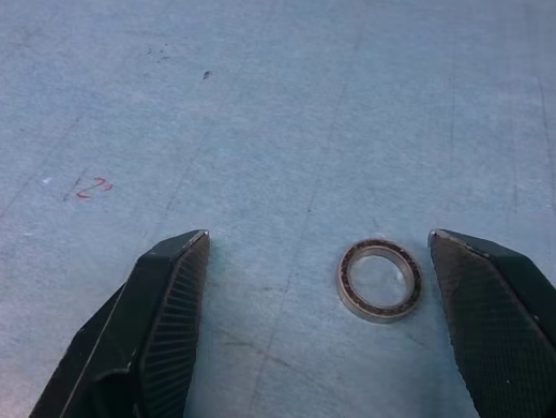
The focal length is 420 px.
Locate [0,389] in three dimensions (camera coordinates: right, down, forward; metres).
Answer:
(-0.057, 0.037, 0.087)

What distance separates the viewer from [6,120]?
130 millimetres

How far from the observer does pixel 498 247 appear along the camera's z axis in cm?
8.5

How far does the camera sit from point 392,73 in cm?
16.2

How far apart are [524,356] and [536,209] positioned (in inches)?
3.02

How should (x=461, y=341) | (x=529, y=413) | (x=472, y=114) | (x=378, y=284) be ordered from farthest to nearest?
(x=472, y=114), (x=378, y=284), (x=461, y=341), (x=529, y=413)

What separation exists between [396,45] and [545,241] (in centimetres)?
9.7

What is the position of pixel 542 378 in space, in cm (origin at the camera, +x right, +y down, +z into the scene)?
(3.9, 2.5, 6.3)

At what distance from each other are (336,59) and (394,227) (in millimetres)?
78

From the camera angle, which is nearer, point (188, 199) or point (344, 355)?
point (344, 355)

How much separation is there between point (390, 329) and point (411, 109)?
8.2 centimetres

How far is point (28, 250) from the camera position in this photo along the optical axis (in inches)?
4.16

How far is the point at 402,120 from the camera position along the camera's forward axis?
14.6cm

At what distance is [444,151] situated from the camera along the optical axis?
0.14 meters

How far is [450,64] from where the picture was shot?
17.0cm

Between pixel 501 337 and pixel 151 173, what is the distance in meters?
0.10

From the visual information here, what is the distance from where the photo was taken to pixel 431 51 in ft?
0.57

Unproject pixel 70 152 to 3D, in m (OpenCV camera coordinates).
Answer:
(-0.062, -0.017, 0.125)

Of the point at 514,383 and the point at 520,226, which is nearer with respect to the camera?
the point at 514,383

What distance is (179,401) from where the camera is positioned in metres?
0.08

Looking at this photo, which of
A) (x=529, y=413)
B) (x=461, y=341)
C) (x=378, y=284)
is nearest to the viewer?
(x=529, y=413)

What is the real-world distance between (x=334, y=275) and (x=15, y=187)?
0.299 ft

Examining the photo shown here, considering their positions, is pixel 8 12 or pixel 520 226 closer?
pixel 520 226
